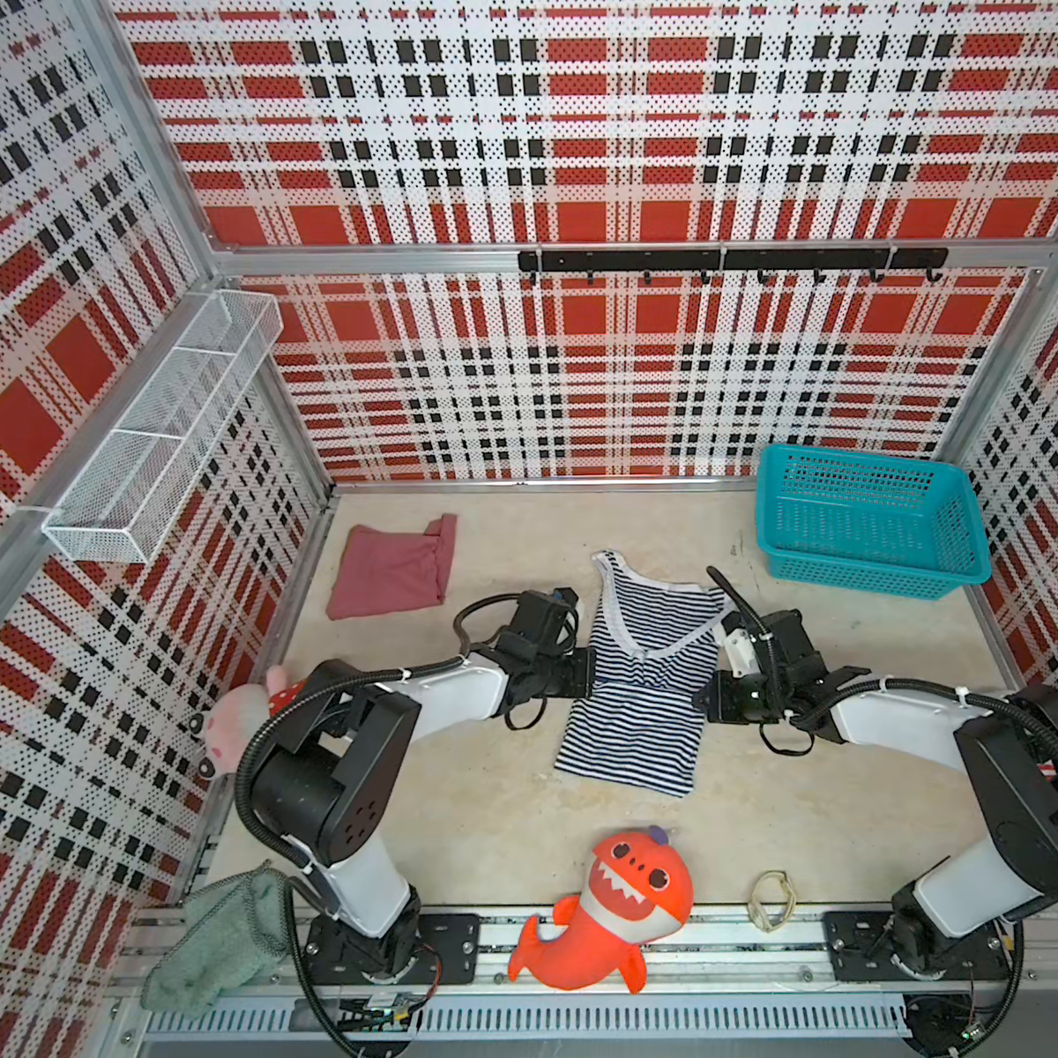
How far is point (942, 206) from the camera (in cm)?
87.6
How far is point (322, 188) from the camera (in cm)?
85.4
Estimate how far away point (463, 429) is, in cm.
120.6
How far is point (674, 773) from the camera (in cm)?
86.1
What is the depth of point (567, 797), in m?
0.864
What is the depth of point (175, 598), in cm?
85.6
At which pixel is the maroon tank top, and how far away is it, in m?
(377, 570), 1.090 m
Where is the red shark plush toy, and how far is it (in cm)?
(645, 871), 72.2 cm
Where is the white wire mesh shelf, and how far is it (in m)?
(115, 510), 0.693 m
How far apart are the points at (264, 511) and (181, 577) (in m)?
0.246
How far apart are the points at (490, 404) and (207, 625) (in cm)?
56.8
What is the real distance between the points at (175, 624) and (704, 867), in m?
0.761
